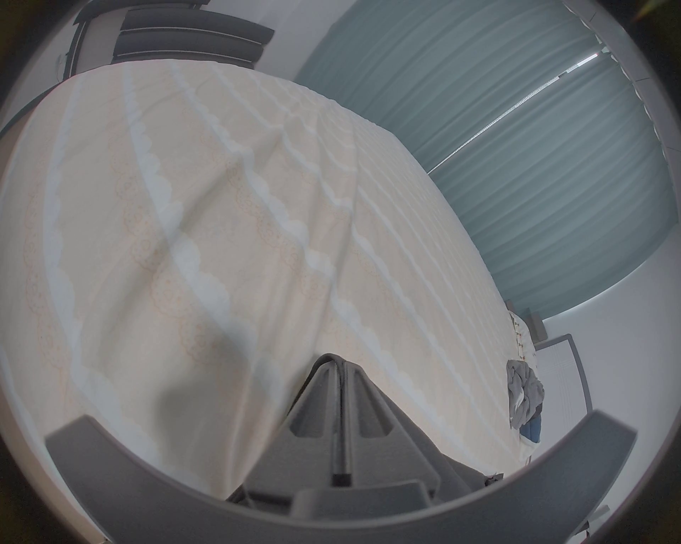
The camera is separated from the point at column 488, row 367 by 31 cm.
The distance between the lens and the point at column 261, row 123 is 17 cm.
Comparing the point at column 475, row 234 and the point at column 434, row 376, the smaller distance from the camera belongs to the point at column 434, row 376.
Of the point at column 380, row 132 and the point at column 414, row 309, the one in front from the camera's view is the point at column 414, row 309.
